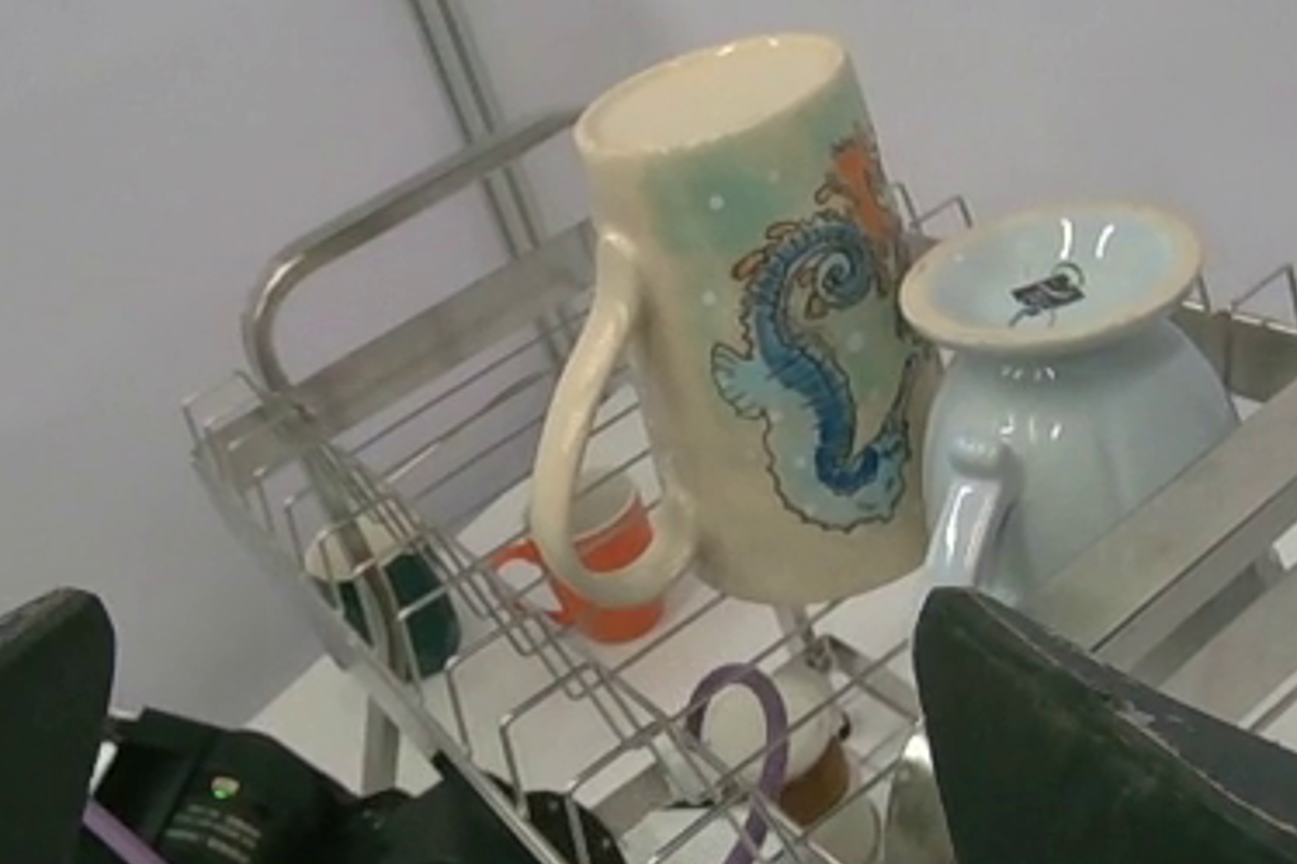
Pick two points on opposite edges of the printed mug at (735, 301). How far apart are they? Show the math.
Actual size ≈ 15.4 cm
Edges: (735, 43), (735, 595)
Size in the image = 595 - 43 = 552 px
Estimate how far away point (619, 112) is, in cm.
36.2
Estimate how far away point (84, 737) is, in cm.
14.0
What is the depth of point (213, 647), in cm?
104.2
